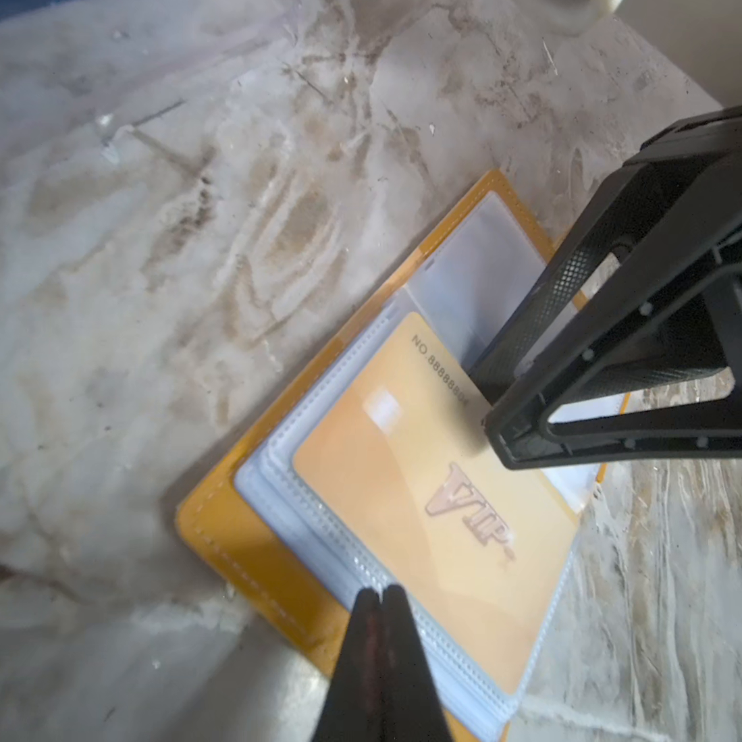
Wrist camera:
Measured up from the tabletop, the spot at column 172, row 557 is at 0 millimeters.
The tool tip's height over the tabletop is 22 millimeters.
